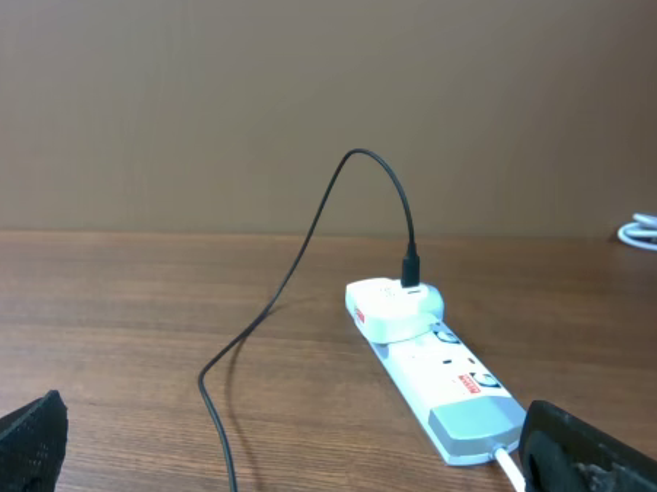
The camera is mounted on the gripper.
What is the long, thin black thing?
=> It is a cable.
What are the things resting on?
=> A brown wooden surface
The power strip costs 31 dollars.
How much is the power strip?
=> 31 dollars
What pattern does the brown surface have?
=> It has a streaky wood-grain pattern.
The charger at [395, 309] — depth?
=> 14.4 inches.
